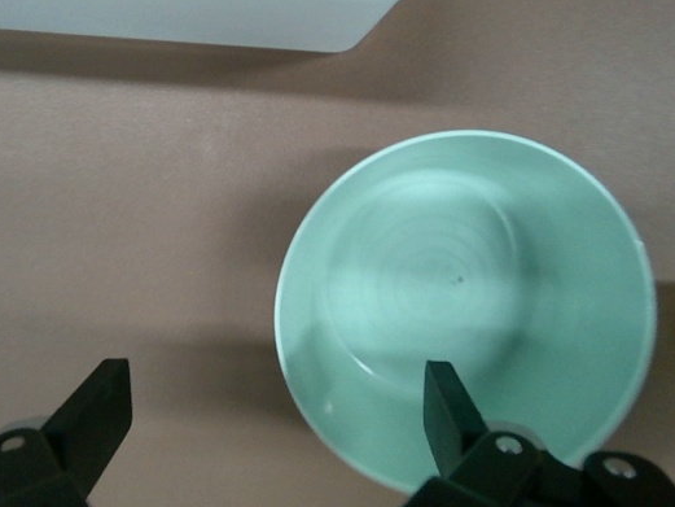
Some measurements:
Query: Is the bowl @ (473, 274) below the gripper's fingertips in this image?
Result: no
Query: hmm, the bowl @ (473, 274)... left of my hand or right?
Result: right
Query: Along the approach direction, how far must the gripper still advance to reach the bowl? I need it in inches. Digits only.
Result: 1.6
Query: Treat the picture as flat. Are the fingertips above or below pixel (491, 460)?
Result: above
